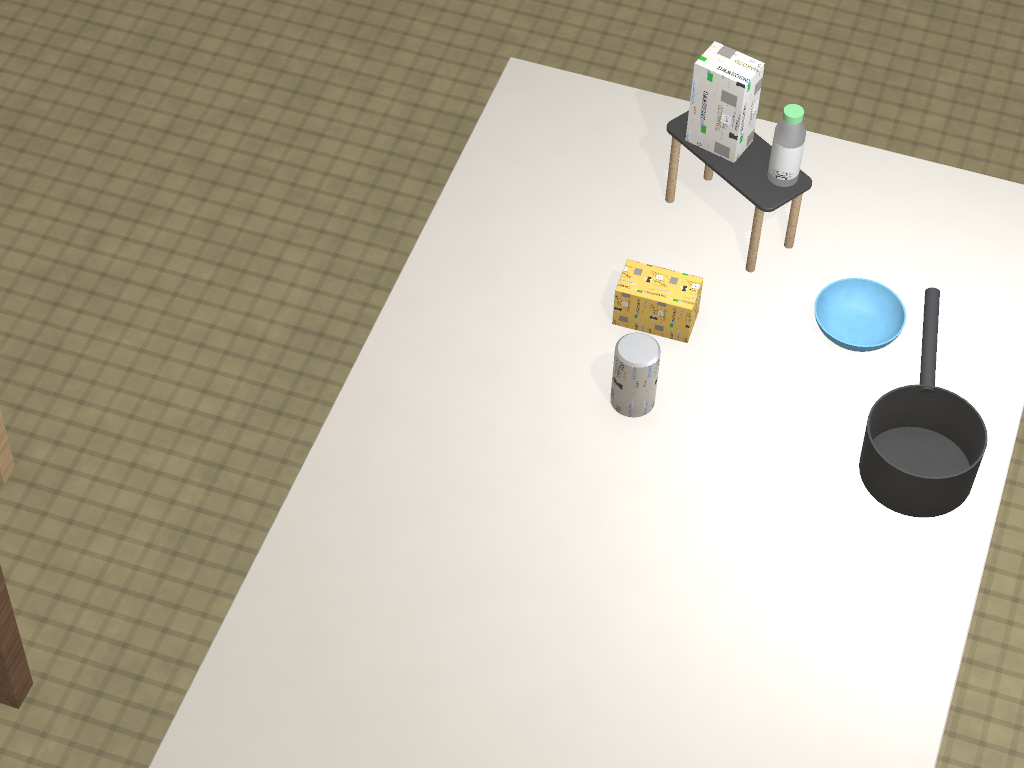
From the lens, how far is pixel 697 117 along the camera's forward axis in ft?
10.81

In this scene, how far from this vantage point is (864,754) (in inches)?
111.90

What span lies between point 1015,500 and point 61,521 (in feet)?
5.62

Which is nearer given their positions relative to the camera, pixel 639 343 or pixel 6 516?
pixel 639 343

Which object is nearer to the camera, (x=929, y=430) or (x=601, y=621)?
(x=601, y=621)

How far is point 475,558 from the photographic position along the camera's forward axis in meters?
3.03

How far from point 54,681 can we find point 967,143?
7.124ft

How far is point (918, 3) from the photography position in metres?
4.80

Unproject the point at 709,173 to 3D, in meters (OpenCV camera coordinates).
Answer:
(0.318, -0.339, 3.496)

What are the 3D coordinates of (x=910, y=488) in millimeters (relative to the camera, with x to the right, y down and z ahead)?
(559, 146, 3041)

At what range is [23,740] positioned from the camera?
3568 millimetres

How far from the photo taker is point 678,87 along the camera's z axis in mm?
4605

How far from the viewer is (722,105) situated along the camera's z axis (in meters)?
3.25

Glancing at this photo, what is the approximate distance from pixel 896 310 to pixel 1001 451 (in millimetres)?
281

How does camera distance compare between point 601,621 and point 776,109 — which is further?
point 776,109

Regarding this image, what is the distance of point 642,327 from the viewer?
3.29 metres

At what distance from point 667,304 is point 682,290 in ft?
0.12

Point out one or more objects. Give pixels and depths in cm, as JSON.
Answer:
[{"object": "box", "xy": [657, 301], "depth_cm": 323.6}, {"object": "pot", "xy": [922, 439], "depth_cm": 317.4}]
